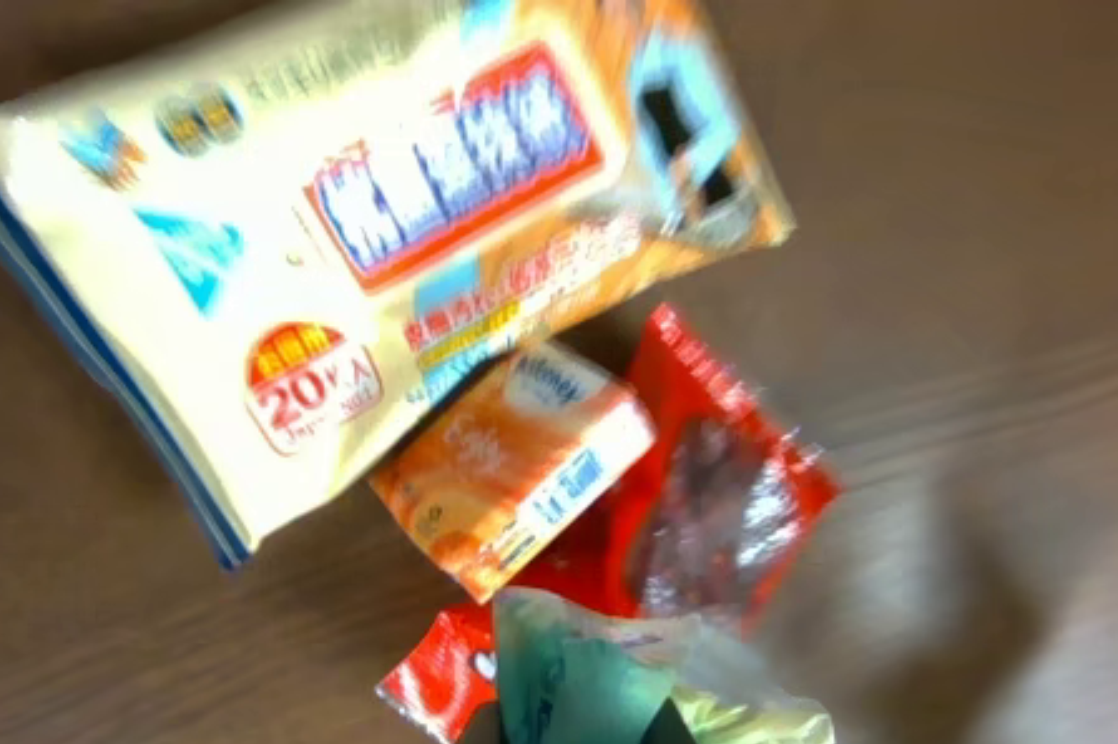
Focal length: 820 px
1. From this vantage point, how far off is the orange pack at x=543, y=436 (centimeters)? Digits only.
24.4
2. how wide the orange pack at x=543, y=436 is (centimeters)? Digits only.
7.6
